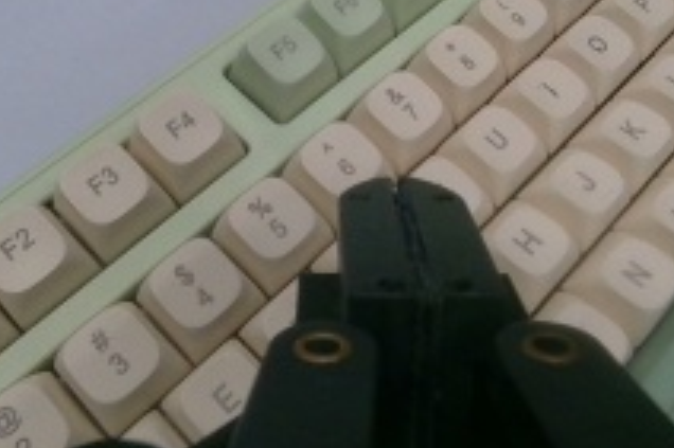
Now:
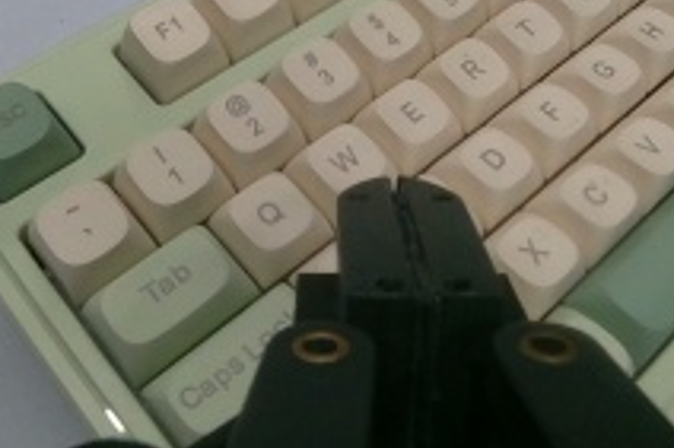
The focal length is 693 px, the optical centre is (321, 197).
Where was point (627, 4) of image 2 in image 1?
[504, 195]
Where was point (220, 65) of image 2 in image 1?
[1, 343]
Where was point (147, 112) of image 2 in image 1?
out of view
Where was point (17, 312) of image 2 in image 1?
out of view
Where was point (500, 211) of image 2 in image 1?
out of view
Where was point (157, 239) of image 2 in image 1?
out of view
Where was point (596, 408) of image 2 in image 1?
on the gripper
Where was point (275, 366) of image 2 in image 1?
on the gripper
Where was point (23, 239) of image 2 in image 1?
out of view
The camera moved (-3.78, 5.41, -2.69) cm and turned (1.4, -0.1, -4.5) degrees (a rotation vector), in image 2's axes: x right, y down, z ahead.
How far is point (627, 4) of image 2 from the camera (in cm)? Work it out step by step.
Match in image 1: (504, 195)
Lens distortion: small
With the camera's turn undone = (504, 195) rotated by (-1.4, 0.1, 4.5) degrees = (504, 226)
Disparity in y = 226 - 4 = 222 px
Pixels from centre = 226 - 197 = 29 px
Depth = (focal length * move down - pixels from centre * move ahead) / disparity = (693 * 5.41 - 29 * (-2.69)) / 222 = (3749.13 - (-78.01)) / 222 = 3827.14 / 222 = 17.2 cm
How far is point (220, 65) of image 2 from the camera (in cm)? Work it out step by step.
Match in image 1: (1, 343)
Lens distortion: small
With the camera's turn undone = (1, 343) rotated by (-1.4, 0.1, 4.5) degrees = (-10, 335)
Disparity in y = 335 - 65 = 270 px
Pixels from centre = 335 - 197 = 138 px
Depth = (focal length * move down - pixels from centre * move ahead) / disparity = (693 * 5.41 - 138 * (-2.69)) / 270 = (3749.13 - (-371.22)) / 270 = 4120.35 / 270 = 15.3 cm
